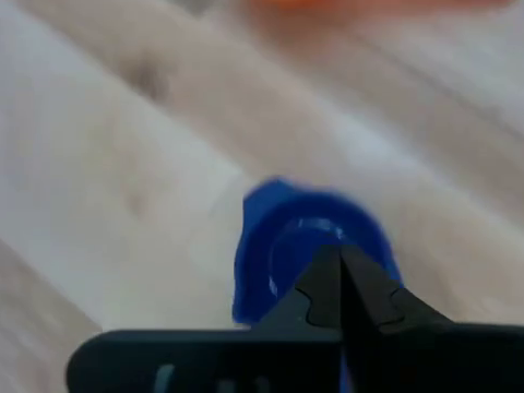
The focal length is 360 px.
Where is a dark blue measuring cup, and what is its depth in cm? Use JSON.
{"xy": [298, 218], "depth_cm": 14.0}
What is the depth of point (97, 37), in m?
0.16
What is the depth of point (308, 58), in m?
0.15
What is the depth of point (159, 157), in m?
0.15
